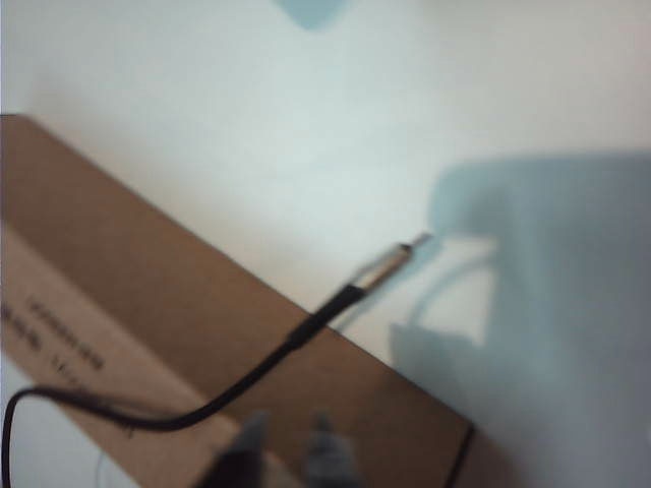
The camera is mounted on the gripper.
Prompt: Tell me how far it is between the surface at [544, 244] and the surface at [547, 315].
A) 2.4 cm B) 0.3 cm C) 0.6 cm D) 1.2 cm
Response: A

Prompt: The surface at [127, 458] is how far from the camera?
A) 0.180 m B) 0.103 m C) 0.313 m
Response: A

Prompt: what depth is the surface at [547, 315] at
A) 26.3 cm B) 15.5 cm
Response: B

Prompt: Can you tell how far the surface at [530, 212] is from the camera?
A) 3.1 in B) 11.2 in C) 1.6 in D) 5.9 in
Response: D

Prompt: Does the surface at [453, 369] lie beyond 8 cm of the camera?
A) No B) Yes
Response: B

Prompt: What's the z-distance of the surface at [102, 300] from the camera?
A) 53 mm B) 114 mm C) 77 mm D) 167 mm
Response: D

